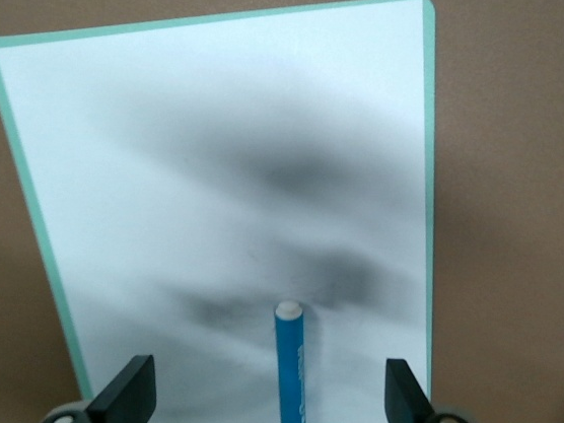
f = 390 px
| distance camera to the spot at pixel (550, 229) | 0.207 meters |
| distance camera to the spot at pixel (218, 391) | 0.246 meters |
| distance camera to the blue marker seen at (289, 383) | 0.223 meters |
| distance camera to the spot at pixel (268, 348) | 0.236 meters |
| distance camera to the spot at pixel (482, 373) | 0.231 meters |
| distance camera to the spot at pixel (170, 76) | 0.202 meters |
